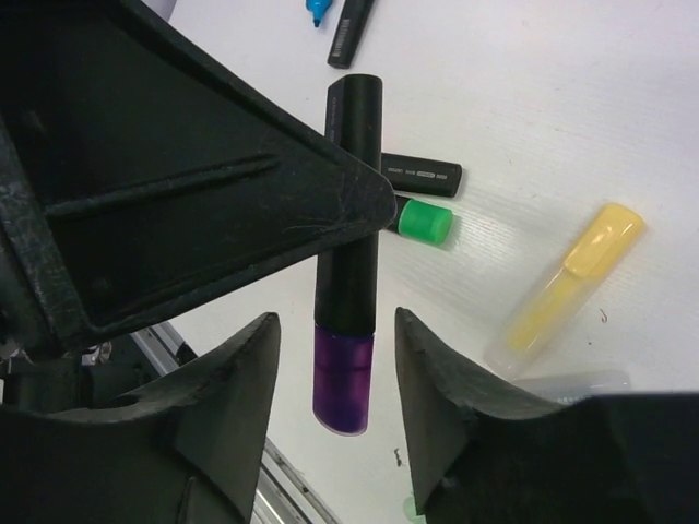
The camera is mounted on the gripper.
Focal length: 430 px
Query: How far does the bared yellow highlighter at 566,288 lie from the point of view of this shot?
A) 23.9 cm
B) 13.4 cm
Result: A) 23.9 cm
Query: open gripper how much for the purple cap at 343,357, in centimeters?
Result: 1.7 cm
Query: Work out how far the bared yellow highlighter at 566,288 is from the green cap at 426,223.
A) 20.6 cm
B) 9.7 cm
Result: B) 9.7 cm
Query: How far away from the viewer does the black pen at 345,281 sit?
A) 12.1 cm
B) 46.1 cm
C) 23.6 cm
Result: A) 12.1 cm
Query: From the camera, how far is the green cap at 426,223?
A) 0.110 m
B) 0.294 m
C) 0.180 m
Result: B) 0.294 m
